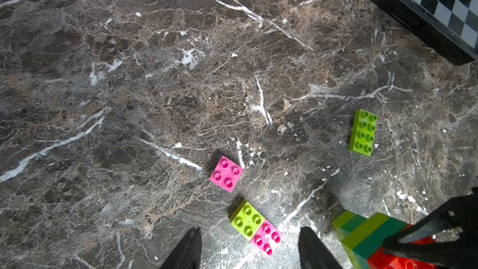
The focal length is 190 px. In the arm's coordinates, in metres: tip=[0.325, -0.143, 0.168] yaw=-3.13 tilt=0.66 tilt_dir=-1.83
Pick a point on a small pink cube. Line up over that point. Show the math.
Small pink cube: pixel (226, 174)
Spot straight below the gripper: (223, 192)
Gap right in the picture ≈ 0.002 m
Gap up in the picture ≈ 0.022 m
Picture right, in the arm's axes = (cos(yaw), sin(yaw)) = (cos(-3.13), sin(-3.13)) = (-1.000, -0.012)
Picture up, in the arm's axes = (-sin(yaw), cos(yaw)) = (0.012, -1.000)
Move = gap right × picture right + gap up × picture up = 0.002 × (-1.000, -0.012) + 0.022 × (0.012, -1.000) = (-0.002, -0.022) m
Goal = tip + move = (0.325, -0.143) + (-0.002, -0.022) = (0.323, -0.165) m
Distance to move = √((-0.002)² + (-0.022)²) = 0.022 m
Lined up before moving (within 0.02 m)? 0.022 ≥ 0.02, so no
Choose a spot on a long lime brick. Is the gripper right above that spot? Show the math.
Long lime brick: pixel (375, 221)
Spot straight below the gripper: (223, 192)
Gap right in the picture ≈ 0.181 m
Gap up in the picture ≈ -0.031 m
Picture right, in the arm's axes = (cos(yaw), sin(yaw)) = (cos(-3.13), sin(-3.13)) = (-1.000, -0.012)
Picture up, in the arm's axes = (-sin(yaw), cos(yaw)) = (0.012, -1.000)
Move = gap right × picture right + gap up × picture up = 0.181 × (-1.000, -0.012) + (-0.031) × (0.012, -1.000) = (-0.181, 0.029) m
Goal = tip + move = (0.325, -0.143) + (-0.181, 0.029) = (0.144, -0.114) m
Distance to move = √((-0.181)² + 0.029²) = 0.183 m
Lined up (within 0.02 m)? 0.183 ≥ 0.02, so no
